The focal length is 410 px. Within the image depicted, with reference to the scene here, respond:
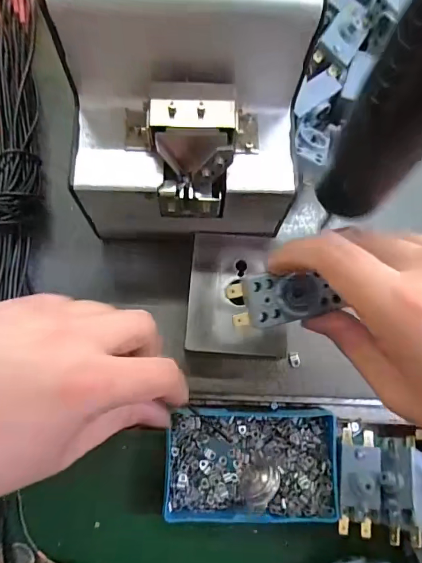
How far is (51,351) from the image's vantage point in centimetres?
17.0

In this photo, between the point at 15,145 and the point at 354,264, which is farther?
the point at 15,145

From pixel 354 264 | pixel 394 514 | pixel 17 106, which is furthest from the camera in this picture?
pixel 17 106

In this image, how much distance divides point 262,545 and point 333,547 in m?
0.050

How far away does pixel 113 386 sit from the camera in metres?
0.174

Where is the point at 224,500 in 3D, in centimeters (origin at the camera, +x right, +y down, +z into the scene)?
(0.9, 15.1, 28.3)

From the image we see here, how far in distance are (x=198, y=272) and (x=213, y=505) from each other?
161mm

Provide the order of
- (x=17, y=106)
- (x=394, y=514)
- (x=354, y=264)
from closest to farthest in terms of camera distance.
(x=354, y=264), (x=394, y=514), (x=17, y=106)

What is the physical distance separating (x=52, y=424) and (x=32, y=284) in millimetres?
152

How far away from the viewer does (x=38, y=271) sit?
0.967 feet

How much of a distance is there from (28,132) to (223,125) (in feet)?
0.538

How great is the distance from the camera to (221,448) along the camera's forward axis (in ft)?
0.962

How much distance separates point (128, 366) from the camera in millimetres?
180

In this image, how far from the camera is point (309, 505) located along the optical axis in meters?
0.273

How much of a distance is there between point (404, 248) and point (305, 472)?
0.185 metres

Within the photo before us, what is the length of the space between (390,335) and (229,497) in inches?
7.53

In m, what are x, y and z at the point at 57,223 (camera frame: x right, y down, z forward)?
(-0.113, -0.043, 0.300)

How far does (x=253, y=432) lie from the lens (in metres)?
0.292

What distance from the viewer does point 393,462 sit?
28.5 centimetres

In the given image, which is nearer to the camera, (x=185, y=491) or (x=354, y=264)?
(x=354, y=264)

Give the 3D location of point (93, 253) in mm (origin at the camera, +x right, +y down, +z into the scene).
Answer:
(-85, -21, 297)

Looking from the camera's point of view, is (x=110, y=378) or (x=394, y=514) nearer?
(x=110, y=378)

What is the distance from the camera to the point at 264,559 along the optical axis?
0.968 feet
